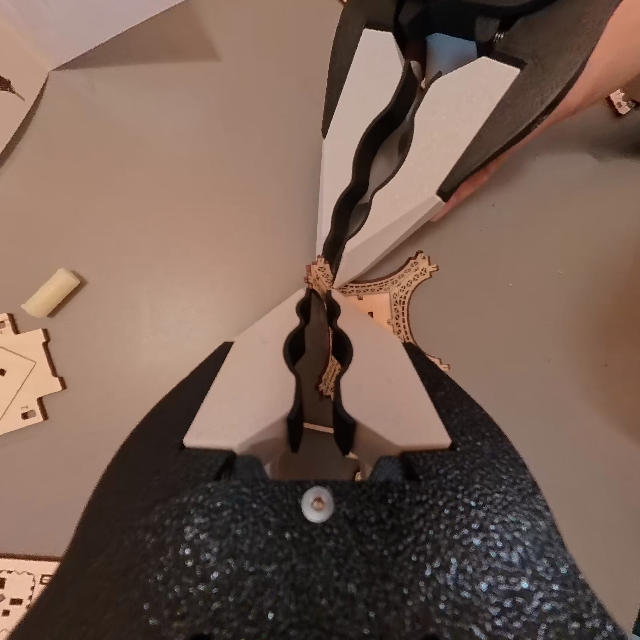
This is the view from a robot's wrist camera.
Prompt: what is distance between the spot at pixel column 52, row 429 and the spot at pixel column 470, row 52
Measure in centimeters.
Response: 25.9 cm

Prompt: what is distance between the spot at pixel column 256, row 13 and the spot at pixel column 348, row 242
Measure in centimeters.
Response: 16.2 cm

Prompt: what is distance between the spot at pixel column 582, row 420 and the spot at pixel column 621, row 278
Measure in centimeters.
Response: 11.0 cm

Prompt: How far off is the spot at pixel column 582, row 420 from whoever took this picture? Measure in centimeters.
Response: 19.3 cm

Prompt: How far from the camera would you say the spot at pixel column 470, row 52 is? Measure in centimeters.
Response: 10.8 cm

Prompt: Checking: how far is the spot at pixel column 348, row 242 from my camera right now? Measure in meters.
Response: 0.126 m

